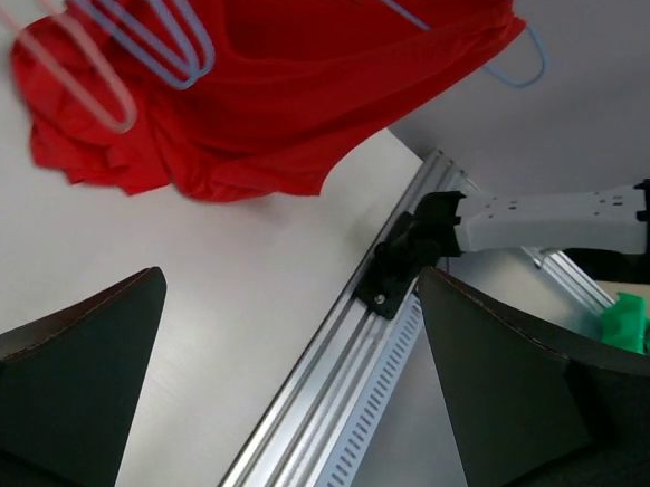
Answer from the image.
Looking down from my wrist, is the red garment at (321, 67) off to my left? no
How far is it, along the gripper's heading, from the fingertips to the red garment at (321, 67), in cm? 32 cm
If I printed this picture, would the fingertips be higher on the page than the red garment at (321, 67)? no
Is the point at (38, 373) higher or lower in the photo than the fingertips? lower
